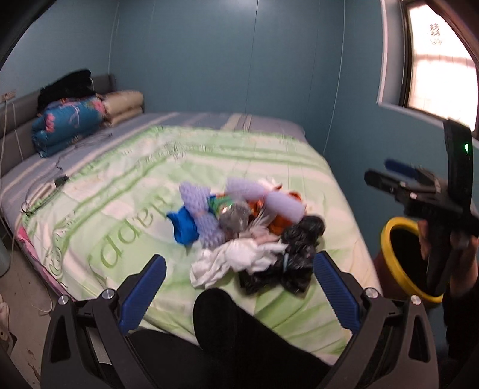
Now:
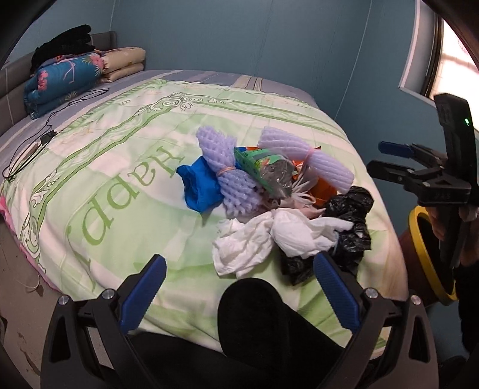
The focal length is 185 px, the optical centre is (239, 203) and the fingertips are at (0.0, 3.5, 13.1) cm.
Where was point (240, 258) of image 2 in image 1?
[206, 274]
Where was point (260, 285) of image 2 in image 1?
[218, 292]
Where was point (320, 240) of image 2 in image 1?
[262, 260]
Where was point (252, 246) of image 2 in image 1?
[215, 266]
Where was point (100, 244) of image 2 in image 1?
[114, 267]
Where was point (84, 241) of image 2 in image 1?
[102, 265]
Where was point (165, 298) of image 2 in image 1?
[157, 303]
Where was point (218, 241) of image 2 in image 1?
[193, 264]
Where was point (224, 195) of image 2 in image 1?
[198, 232]
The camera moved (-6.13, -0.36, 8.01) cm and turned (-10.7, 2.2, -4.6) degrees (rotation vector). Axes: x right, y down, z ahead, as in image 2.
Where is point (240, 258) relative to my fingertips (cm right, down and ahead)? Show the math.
Match in image 1: (206, 274)
Lens distortion: small
Corrected for the turn = (206, 274) rotated by (10.7, -2.2, 4.6) degrees = (196, 234)
Disparity in x = 196 - 240 = -44 px
Pixels from centre = 196 - 239 = -43 px
Depth = (focal length * move right - pixels from centre * move ahead) / disparity = (185 * (-6.13) - (-43) * 8.01) / (-44) = (-1134.05 - (-344.43)) / (-44) = -789.62 / (-44) = 17.9 cm
Right of the camera = (x - centre x) * depth / focal length = (240 - 239) * 17.9 / 185 = 0.1 cm
Down from the camera = (y - centre y) * depth / focal length = (258 - 203) * 17.9 / 185 = 5.3 cm
From the fingertips = (right, down, depth) - fingertips = (0.1, 5.3, 17.9) - (0.0, 3.5, 13.1) = (0.1, 1.8, 4.8) cm
Would the fingertips close on that exact spot? no
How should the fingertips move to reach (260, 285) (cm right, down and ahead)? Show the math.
Match in image 1: (218, 292)
Lens distortion: too large to triangulate
Estimated depth ≈ 15.4 cm
Right of the camera ≈ 1.9 cm
Down from the camera ≈ 7.4 cm
From the fingertips = (right, down, depth) - fingertips = (1.9, 7.4, 15.4) - (0.0, 3.5, 13.1) = (1.9, 3.9, 2.3) cm
Would the fingertips close on that exact spot? no
